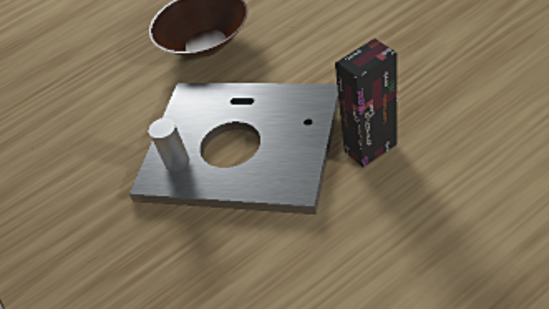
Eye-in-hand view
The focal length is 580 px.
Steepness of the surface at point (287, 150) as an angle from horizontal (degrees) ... 0°
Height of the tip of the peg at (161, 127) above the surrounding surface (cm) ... 3.8 centimeters
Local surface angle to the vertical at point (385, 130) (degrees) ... 0°
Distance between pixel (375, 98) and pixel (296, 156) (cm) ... 7.8 centimeters
